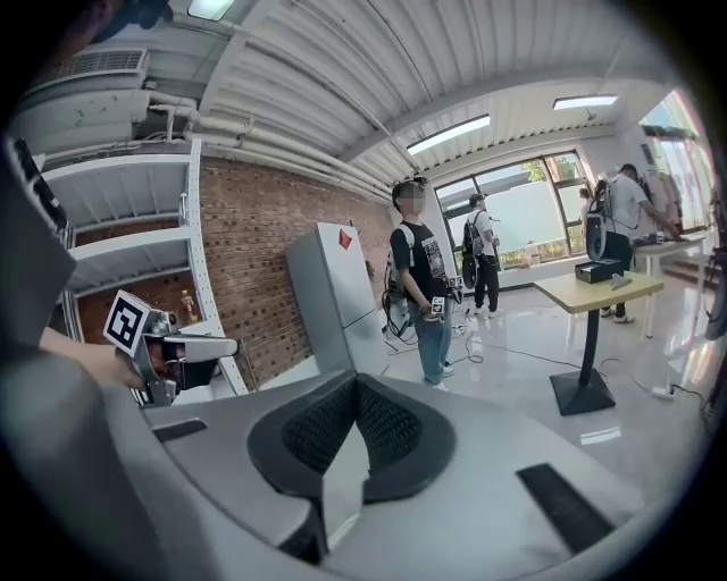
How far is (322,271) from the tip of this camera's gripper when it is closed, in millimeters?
1230

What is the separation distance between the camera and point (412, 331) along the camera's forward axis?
2.510m

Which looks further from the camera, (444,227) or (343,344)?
(444,227)

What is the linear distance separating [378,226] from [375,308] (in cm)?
219.2

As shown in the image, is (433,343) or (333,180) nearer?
(433,343)

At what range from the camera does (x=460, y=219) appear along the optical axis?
3.257 m

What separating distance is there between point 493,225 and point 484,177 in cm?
104.1

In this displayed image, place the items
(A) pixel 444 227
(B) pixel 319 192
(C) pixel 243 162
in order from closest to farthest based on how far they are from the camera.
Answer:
1. (C) pixel 243 162
2. (B) pixel 319 192
3. (A) pixel 444 227

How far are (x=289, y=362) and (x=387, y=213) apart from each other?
3590 mm

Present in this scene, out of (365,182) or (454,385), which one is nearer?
(454,385)

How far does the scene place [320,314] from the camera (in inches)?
55.51

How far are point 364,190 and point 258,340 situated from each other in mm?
2800

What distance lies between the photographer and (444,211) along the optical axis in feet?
11.167

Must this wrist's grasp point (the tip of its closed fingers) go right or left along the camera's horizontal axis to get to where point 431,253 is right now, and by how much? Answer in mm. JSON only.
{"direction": "right", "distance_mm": 452}

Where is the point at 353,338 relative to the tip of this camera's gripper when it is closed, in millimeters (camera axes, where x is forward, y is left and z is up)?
(1246, 42, -354)

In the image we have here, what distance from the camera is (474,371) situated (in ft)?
3.976

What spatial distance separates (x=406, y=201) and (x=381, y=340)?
1.270 meters

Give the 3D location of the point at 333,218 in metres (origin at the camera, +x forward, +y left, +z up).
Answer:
(2.255, 0.367, 0.975)

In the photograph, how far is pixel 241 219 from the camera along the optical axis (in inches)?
50.67

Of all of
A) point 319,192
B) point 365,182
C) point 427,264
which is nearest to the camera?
point 427,264

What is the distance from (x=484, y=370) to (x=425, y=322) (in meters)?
0.777

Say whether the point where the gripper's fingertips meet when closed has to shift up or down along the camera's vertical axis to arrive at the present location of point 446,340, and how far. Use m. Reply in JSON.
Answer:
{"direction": "down", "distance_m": 0.339}

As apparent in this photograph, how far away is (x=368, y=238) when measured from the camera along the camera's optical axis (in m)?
2.905

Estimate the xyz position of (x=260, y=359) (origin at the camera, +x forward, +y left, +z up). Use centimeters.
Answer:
(127.5, 84.1, -60.0)

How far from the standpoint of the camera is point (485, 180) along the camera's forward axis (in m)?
2.750

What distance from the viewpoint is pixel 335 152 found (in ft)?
6.786

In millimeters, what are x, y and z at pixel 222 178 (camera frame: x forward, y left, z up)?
(1134, 1246, 997)
